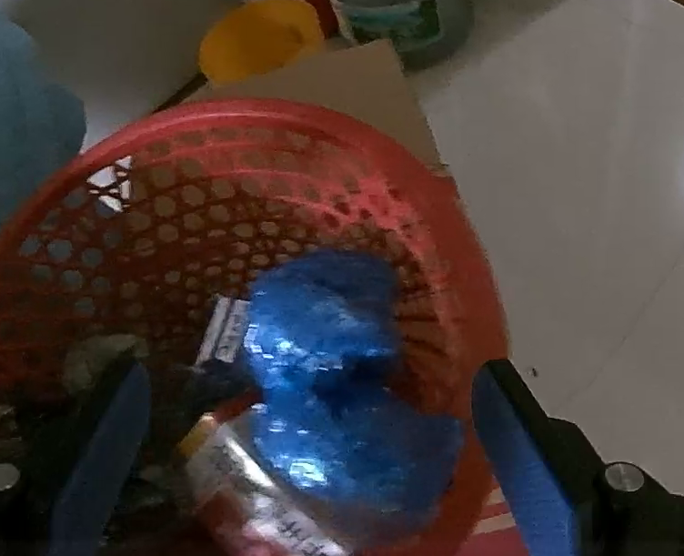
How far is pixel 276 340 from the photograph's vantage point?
0.685ft

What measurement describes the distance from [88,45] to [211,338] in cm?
80.1

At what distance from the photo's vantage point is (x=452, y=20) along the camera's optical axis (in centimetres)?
88.3

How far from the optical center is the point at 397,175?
0.204 m

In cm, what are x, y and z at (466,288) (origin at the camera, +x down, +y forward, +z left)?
(0.4, 17.7, -4.0)

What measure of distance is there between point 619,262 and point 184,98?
2.812 ft

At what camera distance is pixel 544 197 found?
79.5 centimetres

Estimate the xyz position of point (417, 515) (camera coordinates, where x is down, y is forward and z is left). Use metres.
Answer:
(0.072, 0.158, -0.024)

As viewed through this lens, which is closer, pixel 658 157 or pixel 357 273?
pixel 357 273

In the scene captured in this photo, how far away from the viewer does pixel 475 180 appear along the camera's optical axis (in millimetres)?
832

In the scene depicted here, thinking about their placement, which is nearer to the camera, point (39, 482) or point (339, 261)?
point (39, 482)

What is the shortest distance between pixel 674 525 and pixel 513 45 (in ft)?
3.311

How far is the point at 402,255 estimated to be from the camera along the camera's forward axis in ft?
0.745

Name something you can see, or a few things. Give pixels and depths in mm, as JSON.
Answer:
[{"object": "crumpled blue plastic bag", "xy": [332, 373], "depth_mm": 203}, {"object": "red perforated plastic basket", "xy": [148, 156], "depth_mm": 254}]

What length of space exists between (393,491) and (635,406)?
1.979 ft

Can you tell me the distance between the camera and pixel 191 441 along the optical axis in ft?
0.702

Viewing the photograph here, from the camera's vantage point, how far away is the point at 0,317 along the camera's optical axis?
233 millimetres

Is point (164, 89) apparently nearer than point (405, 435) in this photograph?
No
